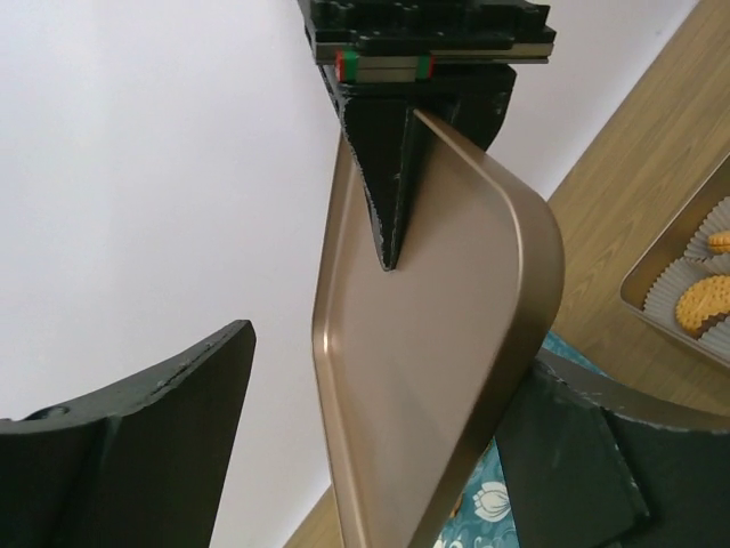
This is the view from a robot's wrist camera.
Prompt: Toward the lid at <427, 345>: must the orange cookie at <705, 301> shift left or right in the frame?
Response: left

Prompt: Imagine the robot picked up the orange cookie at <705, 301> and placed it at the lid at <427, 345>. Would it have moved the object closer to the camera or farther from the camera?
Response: closer

